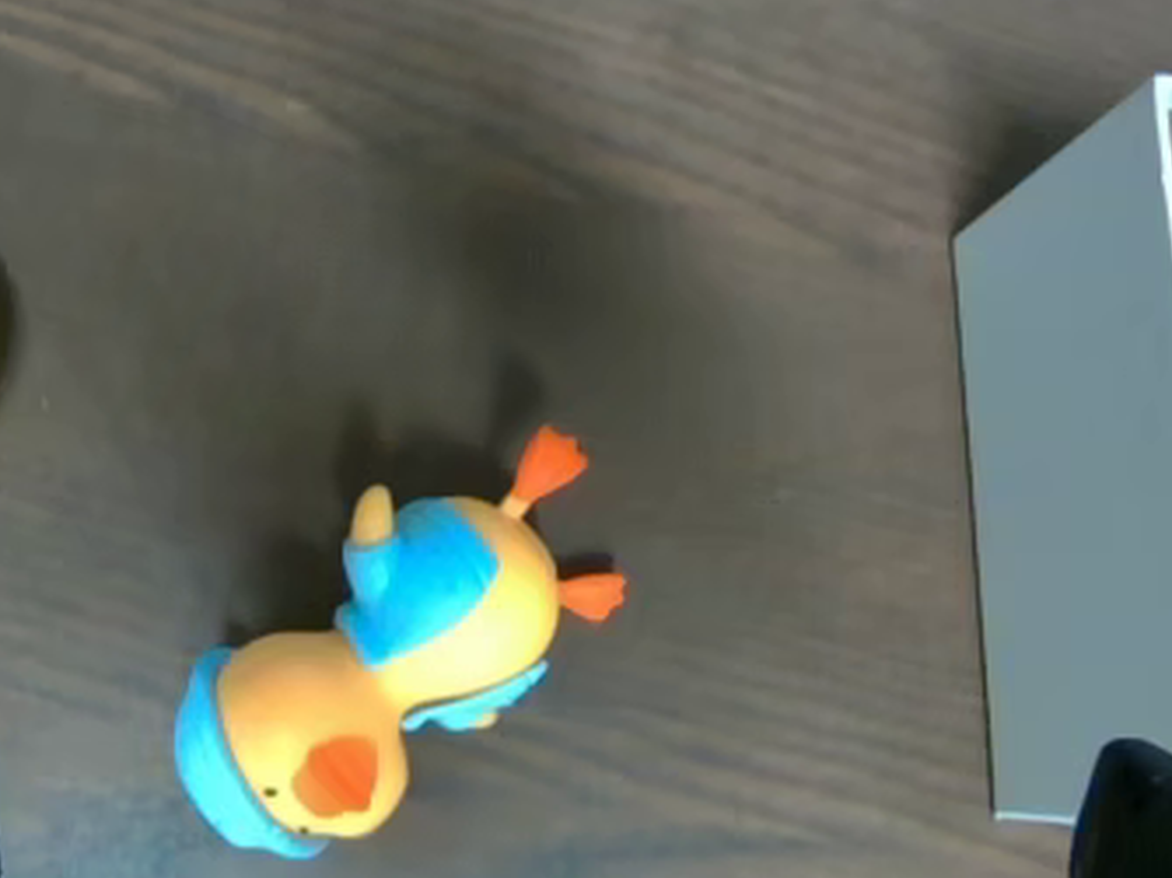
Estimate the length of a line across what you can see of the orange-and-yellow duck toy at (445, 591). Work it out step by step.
True size ≈ 12.4 cm
Opposite edges: (203, 815), (586, 461)
Size in the image = sqrt((586 - 203)^2 + (815 - 461)^2) = 522 px
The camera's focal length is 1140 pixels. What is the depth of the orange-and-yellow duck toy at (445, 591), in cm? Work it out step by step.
Depth = focal length * true size / size in the image = 1140 * 12.4 / 522 = 27.1 cm
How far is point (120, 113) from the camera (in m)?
0.345
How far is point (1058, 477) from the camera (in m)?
0.309
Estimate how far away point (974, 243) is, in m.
0.368
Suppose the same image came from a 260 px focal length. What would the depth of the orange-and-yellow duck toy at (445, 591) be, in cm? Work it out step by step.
Depth = focal length * true size / size in the image = 260 * 12.4 / 522 = 6.2 cm
